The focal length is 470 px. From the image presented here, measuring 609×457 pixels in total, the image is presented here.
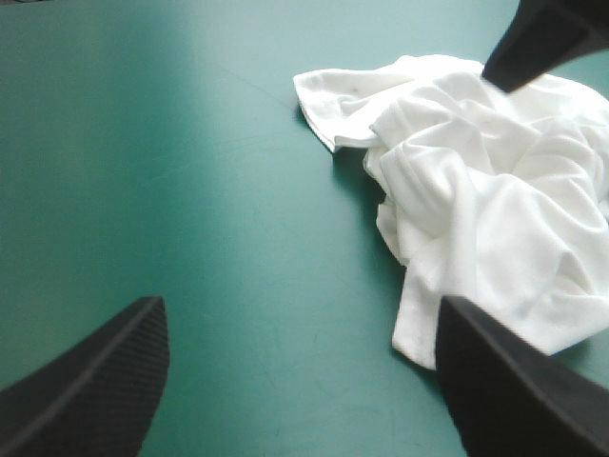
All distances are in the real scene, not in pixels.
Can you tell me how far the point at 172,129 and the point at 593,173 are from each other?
12.34 inches

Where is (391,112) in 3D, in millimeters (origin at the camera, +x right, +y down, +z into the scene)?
(60, -61, 310)

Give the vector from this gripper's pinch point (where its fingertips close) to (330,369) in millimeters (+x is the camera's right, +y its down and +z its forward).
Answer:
(15, 57, 134)

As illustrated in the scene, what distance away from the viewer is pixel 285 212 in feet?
1.103

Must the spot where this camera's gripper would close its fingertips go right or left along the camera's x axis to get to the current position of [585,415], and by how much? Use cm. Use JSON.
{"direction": "right", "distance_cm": 3.9}

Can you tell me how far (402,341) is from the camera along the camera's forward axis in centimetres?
26.2

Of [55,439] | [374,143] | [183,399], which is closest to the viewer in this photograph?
[55,439]

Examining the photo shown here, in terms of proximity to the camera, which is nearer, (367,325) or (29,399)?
(29,399)

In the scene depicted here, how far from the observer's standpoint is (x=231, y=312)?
27.9 centimetres

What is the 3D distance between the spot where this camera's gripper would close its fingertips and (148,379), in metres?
0.039

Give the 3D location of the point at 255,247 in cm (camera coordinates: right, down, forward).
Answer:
(-3.0, 2.8, 31.5)

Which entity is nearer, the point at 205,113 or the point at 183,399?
the point at 183,399

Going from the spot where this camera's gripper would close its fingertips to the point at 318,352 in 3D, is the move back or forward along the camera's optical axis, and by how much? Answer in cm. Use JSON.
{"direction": "forward", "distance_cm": 14.1}

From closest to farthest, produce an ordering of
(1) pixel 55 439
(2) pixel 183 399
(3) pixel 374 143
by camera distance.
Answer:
(1) pixel 55 439
(2) pixel 183 399
(3) pixel 374 143

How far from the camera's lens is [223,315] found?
278 mm

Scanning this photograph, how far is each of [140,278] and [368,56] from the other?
326mm

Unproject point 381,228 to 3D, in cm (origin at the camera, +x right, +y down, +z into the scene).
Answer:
(5.5, 1.6, 32.0)

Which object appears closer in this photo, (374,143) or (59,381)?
(59,381)

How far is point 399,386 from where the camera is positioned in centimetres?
24.8

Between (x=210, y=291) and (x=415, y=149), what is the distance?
153 millimetres

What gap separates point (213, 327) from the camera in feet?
0.893

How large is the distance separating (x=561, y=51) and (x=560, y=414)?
0.538 feet

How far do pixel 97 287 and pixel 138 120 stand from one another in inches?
6.93

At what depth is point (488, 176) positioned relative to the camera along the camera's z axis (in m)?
0.294

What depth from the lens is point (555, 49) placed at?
0.190 m

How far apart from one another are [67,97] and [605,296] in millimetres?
447

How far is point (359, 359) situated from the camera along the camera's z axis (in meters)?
0.259
